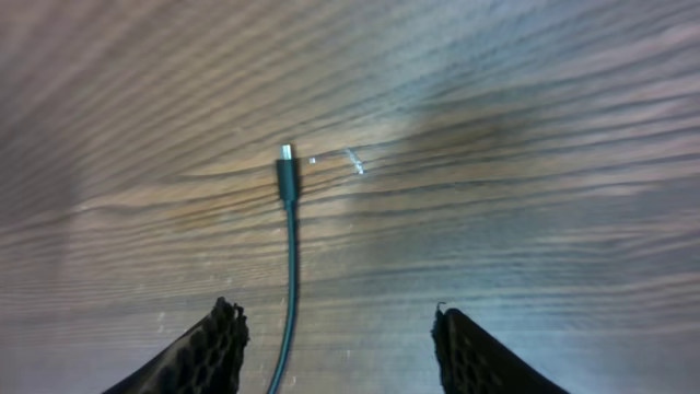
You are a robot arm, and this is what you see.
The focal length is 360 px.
(1) depth check: point x=349, y=19 beyond point x=42, y=51? (yes/no)
Solution: No.
(2) depth check: point x=333, y=48 beyond point x=346, y=301? (yes/no)
Solution: No.
(3) From this vantage point, how far off is point x=407, y=92? Measure in cm. Round it.
Solution: 15 cm.
(4) Where along the depth axis is point x=454, y=279, counting from the camera? Measure in cm. Round it.
Solution: 17 cm.
(5) Quick one: depth of point x=251, y=24? Measure in cm. Round it.
Solution: 17 cm.
